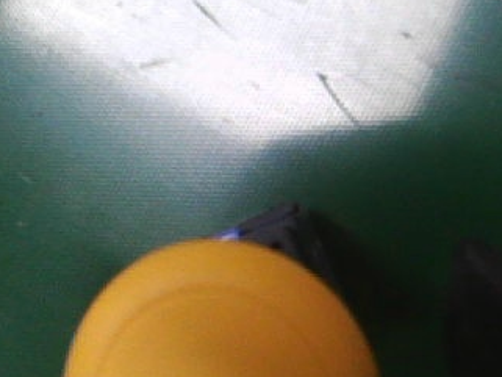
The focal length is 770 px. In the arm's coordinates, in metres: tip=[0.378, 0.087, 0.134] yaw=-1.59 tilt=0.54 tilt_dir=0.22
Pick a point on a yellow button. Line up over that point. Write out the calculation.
Yellow button: at (221, 376)
Where the gripper would land: (224, 312)
Error right in the image: about 0.003 m
Error up in the image: about -0.005 m
Image right, in the arm's axes = (cos(yaw), sin(yaw)) = (cos(-1.59), sin(-1.59)) = (-0.019, -1.000)
Image up, in the arm's axes = (-sin(yaw), cos(yaw)) = (1.000, -0.019)
Move = error right * image right + error up * image up = 0.003 * (-0.019, -1.000) + (-0.005) * (1.000, -0.019) = (-0.005, -0.003) m
Target = tip + move = (0.378, 0.087) + (-0.005, -0.003) = (0.373, 0.084) m
Distance to move = sqrt((-0.005)^2 + (-0.003)^2) = 0.006 m
Lined up already (within 0.02 m)? 0.006 < 0.02, so yes
